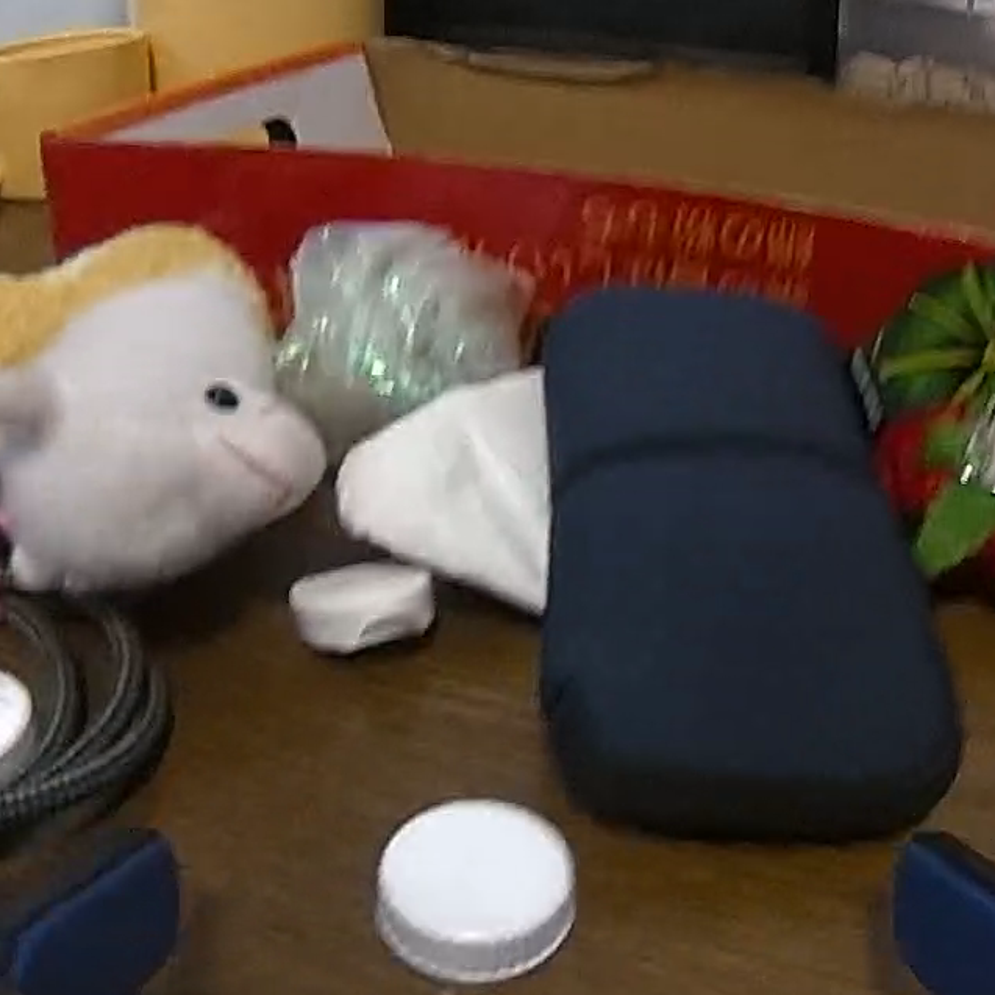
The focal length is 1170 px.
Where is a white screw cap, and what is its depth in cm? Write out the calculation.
Pixel: (475, 883)
Edges: (378, 891), (572, 891)
Apparent size = 572 - 378 = 194 px
True size ~ 2.9 cm
Depth = focal length * true size / apparent size = 1170 * 2.9 / 194 = 17.5 cm
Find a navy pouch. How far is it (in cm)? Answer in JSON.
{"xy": [744, 670], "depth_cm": 18.7}
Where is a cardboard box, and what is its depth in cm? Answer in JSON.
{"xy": [614, 185], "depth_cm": 27.7}
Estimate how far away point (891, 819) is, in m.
0.186
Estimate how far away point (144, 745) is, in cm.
19.2
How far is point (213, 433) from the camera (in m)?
0.202
